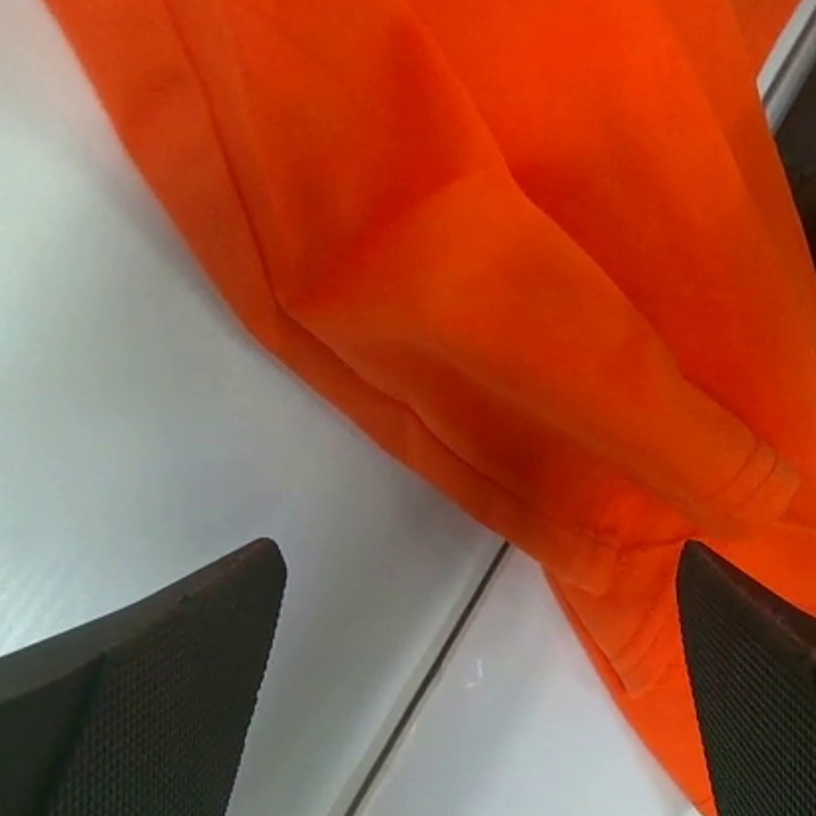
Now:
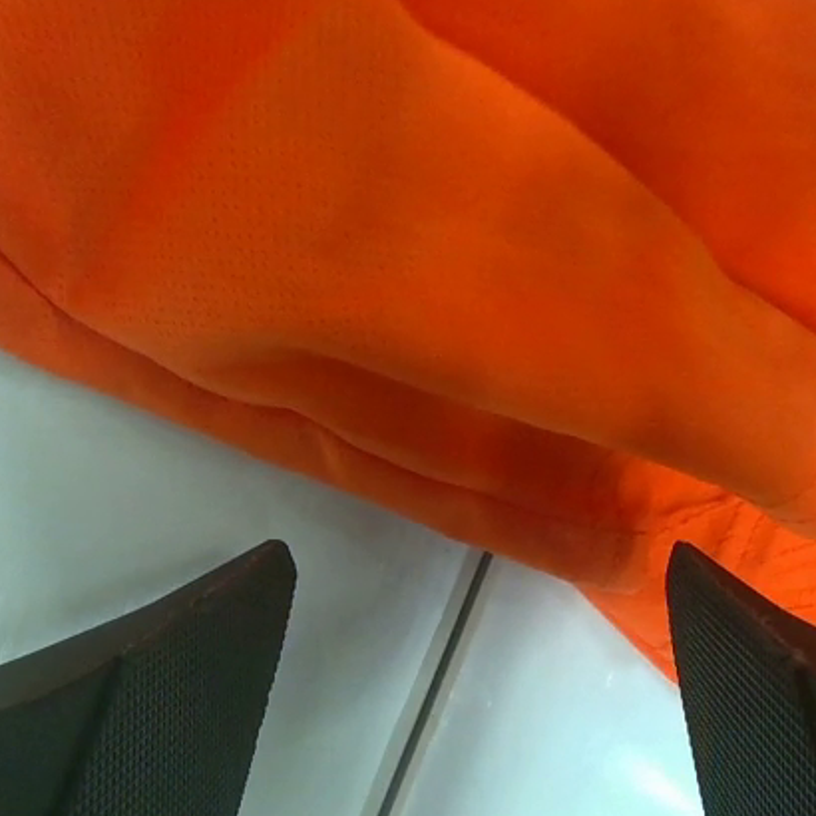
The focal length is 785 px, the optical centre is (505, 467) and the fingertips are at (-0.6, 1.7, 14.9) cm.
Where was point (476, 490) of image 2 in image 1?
[507, 489]
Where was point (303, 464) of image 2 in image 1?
[395, 446]
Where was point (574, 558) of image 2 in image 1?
[563, 554]
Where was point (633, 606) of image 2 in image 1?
[598, 608]
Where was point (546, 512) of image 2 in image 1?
[550, 516]
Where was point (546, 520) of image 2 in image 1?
[549, 521]
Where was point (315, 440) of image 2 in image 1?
[409, 427]
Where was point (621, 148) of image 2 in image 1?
[625, 286]
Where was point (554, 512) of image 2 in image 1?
[555, 517]
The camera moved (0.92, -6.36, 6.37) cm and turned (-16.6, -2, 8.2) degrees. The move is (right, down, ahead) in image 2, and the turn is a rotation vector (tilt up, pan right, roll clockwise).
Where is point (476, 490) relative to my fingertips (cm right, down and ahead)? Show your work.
Match in image 1: (507, 489)
Lens distortion: small
Corrected for the turn = (507, 489) rotated by (16.6, 2, -8.2) degrees = (522, 255)
Disparity in y = 255 - 490 = -235 px
Pixels from centre = 255 - 467 = -212 px
Depth = (focal length * move down - pixels from centre * move ahead) / disparity = (785 * (-6.36) - (-212) * 6.37) / (-235) = (-4992.6 - (-1350.44)) / (-235) = -3642.16 / (-235) = 15.5 cm
Right of the camera = (x - centre x) * depth / focal length = (476 - 505) * 15.5 / 785 = -0.6 cm
Down from the camera = (y - centre y) * depth / focal length = (490 - 467) * 15.5 / 785 = 0.5 cm
From the fingertips = (right, down, depth) - fingertips = (-0.6, 0.5, 15.5) - (-0.6, 1.7, 14.9) = (0.0, -1.2, 0.6) cm
Would the fingertips close on that exact spot? maybe
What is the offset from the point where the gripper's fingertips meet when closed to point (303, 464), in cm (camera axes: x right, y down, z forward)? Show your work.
Match in image 1: (395, 446)
Lens distortion: small
Corrected for the turn = (395, 446) rotated by (16.6, 2, -8.2) degrees = (399, 226)
Disparity in y = 226 - 464 = -238 px
Pixels from centre = 226 - 467 = -241 px
Depth = (focal length * move down - pixels from centre * move ahead) / disparity = (785 * (-6.36) - (-241) * 6.37) / (-238) = (-4992.6 - (-1535.17)) / (-238) = -3457.43 / (-238) = 14.5 cm
Right of the camera = (x - centre x) * depth / focal length = (303 - 505) * 14.5 / 785 = -3.7 cm
Down from the camera = (y - centre y) * depth / focal length = (464 - 467) * 14.5 / 785 = -0.1 cm
From the fingertips = (right, down, depth) - fingertips = (-3.7, -0.1, 14.5) - (-0.6, 1.7, 14.9) = (-3.1, -1.8, -0.4) cm
Would the fingertips close on that exact spot? maybe
